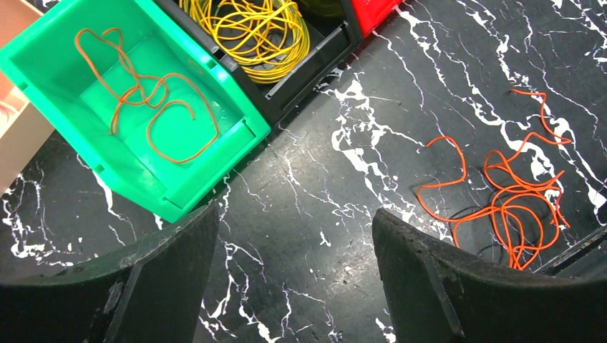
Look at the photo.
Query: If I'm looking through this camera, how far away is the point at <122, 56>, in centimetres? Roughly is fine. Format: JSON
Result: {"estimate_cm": 30}
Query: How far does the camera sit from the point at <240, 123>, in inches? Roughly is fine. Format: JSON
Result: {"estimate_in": 10}
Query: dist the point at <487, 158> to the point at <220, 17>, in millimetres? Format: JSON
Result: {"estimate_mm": 302}
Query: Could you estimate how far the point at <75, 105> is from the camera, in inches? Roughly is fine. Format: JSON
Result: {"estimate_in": 11}
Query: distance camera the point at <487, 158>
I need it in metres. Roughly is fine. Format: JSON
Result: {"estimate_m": 0.30}
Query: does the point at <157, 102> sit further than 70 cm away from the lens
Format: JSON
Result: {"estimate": false}
